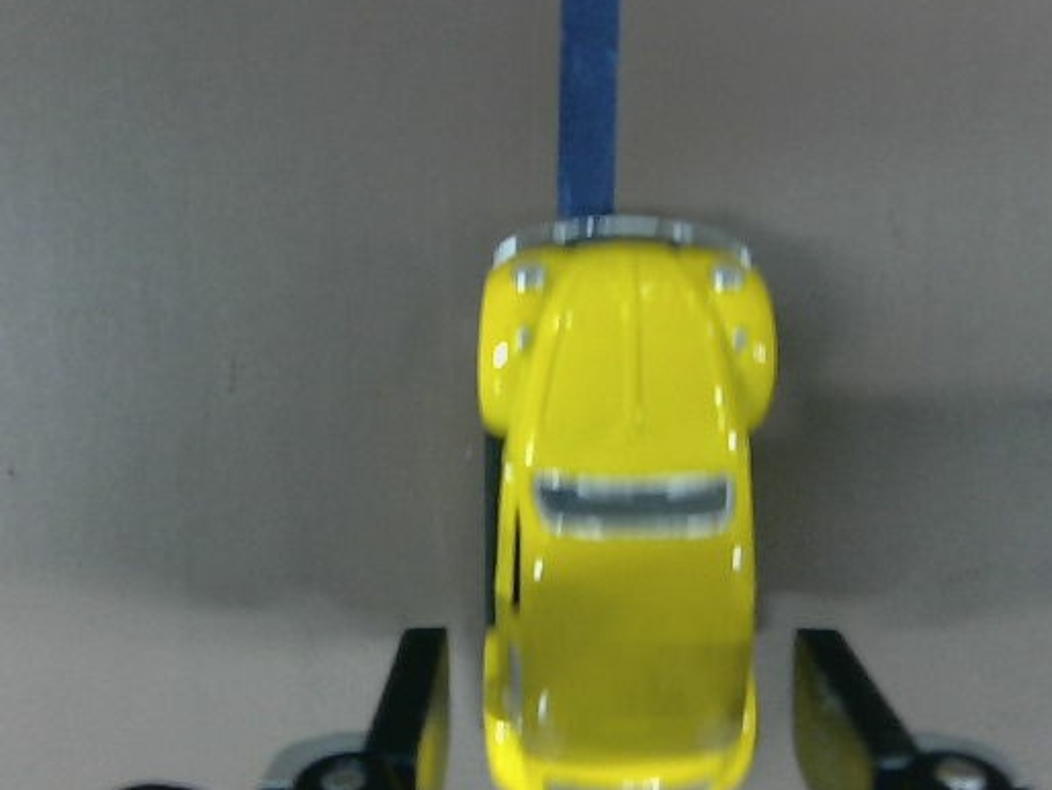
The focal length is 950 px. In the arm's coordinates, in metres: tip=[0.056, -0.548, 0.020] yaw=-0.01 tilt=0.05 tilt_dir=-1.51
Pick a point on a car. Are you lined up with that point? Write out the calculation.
Car: at (625, 543)
Going straight down, the gripper lands at: (619, 678)
Error right in the image ≈ -0.001 m
Error up in the image ≈ 0.031 m
Image right, in the arm's axes = (cos(yaw), sin(yaw)) = (cos(-0.01), sin(-0.01)) = (1.000, -0.010)
Image up, in the arm's axes = (-sin(yaw), cos(yaw)) = (0.010, 1.000)
Move = error right · image right + error up · image up = -0.001 · (1.000, -0.010) + 0.031 · (0.010, 1.000) = (-0.001, 0.031) m
New position = tip + move = (0.056, -0.548) + (-0.001, 0.031) = (0.055, -0.517) m
Length of the move = √((-0.001)² + 0.031²) = 0.031 m
Lined up (within 0.02 m)? 0.031 ≥ 0.02, so no
